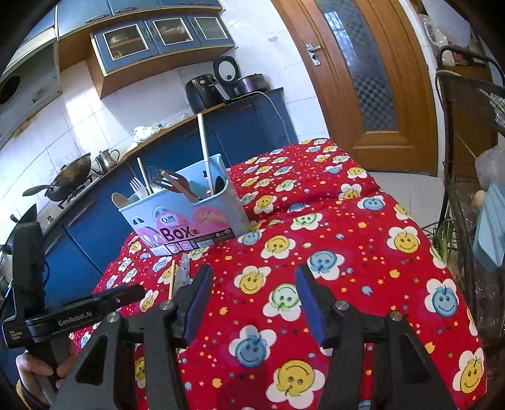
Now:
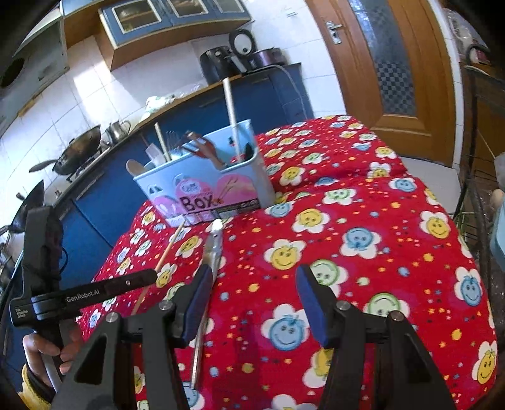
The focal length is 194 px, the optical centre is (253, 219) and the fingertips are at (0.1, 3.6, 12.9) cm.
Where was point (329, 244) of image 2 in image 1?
[293, 268]
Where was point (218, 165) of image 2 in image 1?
[192, 198]
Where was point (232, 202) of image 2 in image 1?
[207, 232]
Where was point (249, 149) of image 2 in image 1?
[221, 182]
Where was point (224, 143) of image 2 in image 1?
[199, 176]
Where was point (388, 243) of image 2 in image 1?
[352, 264]
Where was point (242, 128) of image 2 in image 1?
[214, 161]
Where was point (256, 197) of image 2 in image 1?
[229, 227]
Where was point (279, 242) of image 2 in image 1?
[248, 268]
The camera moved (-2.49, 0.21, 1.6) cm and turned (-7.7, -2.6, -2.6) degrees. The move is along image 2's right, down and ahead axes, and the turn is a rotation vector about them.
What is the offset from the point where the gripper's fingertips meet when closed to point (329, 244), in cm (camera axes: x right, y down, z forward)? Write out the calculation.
Same point in image 1: (293, 268)
Lens distortion: too large to triangulate
Depth by eye: about 17.1 cm
Right of the camera: about 7.1 cm
Down from the camera: about 2.4 cm
From the fingertips = (right, down, depth) - fingertips = (7.1, 2.4, 17.1) - (0.1, 3.6, 12.9) = (7.0, -1.2, 4.2) cm
Would closing now pinch that exact spot? no
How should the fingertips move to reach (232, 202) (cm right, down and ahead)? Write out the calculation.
Same point in image 1: (207, 232)
Lens distortion: small
Corrected for the turn = (207, 232) rotated by (7.7, 2.6, 2.6) degrees = (216, 204)
Disparity in x = 216 - 232 = -16 px
Pixels from centre = 216 - 253 = -37 px
Depth = (focal length * move right - pixels from centre * move ahead) / disparity = (194 * (-2.49) - (-37) * 1.6) / (-16) = (-483.06 - (-59.2)) / (-16) = -423.86 / (-16) = 26.5 cm
Right of the camera = (x - centre x) * depth / focal length = (232 - 253) * 26.5 / 194 = -2.9 cm
Down from the camera = (y - centre y) * depth / focal length = (202 - 219) * 26.5 / 194 = -2.3 cm
From the fingertips = (right, down, depth) - fingertips = (-2.9, -2.3, 26.5) - (0.1, 3.6, 12.9) = (-3.0, -5.9, 13.6) cm
Would closing now pinch that exact spot? no
